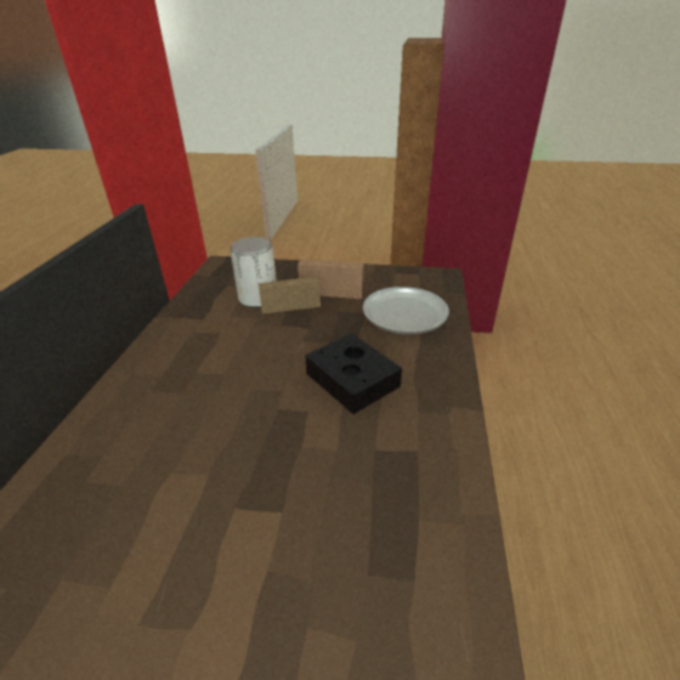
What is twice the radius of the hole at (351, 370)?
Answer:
roughly 2.6 cm
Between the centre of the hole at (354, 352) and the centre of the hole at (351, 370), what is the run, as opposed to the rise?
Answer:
roughly 4.0 cm
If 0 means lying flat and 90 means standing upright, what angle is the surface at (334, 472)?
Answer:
roughly 0 deg
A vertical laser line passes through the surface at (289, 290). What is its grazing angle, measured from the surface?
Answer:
roughly 1 deg
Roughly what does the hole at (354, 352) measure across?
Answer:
roughly 3.0 cm
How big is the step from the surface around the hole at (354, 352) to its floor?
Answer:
roughly 1.0 cm
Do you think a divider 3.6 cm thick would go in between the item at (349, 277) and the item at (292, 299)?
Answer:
no
